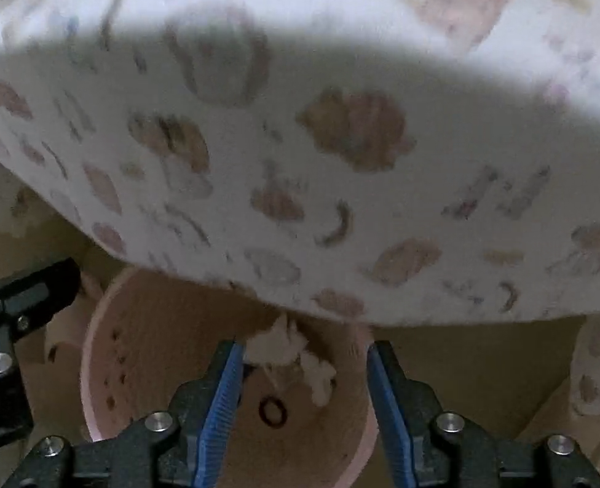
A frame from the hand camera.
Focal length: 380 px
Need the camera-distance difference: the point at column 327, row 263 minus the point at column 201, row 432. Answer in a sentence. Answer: I'd say 10 centimeters.
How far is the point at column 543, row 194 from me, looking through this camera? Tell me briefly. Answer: Depth: 9 centimeters.
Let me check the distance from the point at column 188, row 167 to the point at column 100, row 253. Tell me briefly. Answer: Roughly 48 centimeters in a straight line.
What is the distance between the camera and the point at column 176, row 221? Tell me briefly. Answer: 20 centimeters or so.
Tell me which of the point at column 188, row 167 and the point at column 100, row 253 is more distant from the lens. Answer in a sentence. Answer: The point at column 100, row 253 lies farther out.
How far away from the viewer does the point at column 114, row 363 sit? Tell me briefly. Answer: 30 centimeters or so.
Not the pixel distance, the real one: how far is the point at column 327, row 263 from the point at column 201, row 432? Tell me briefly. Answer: Straight line: 11 centimeters.
